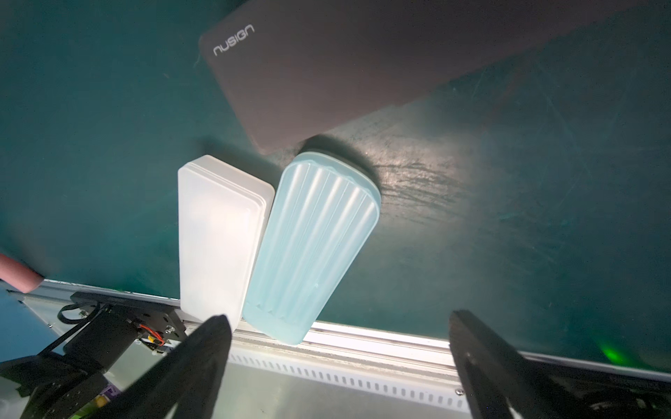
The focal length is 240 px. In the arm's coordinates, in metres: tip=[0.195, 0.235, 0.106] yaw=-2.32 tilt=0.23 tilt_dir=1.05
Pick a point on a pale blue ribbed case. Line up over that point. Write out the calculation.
Pale blue ribbed case: at (325, 213)
Where the gripper would land: (362, 218)
Error right in the image ≈ -0.027 m
Error up in the image ≈ 0.000 m
Image right, in the arm's axes = (cos(yaw), sin(yaw)) = (cos(-2.32), sin(-2.32)) = (-0.681, -0.732)
Image up, in the arm's axes = (-sin(yaw), cos(yaw)) = (0.732, -0.681)
Move = error right × image right + error up × image up = -0.027 × (-0.681, -0.732) + 0.000 × (0.732, -0.681) = (0.018, 0.020) m
New position = tip + move = (0.195, 0.235) + (0.018, 0.020) = (0.213, 0.255) m
Length of the move = √(0.018² + 0.020²) = 0.027 m
Lined up before the move (within 0.02 m)? 0.027 ≥ 0.02, so no
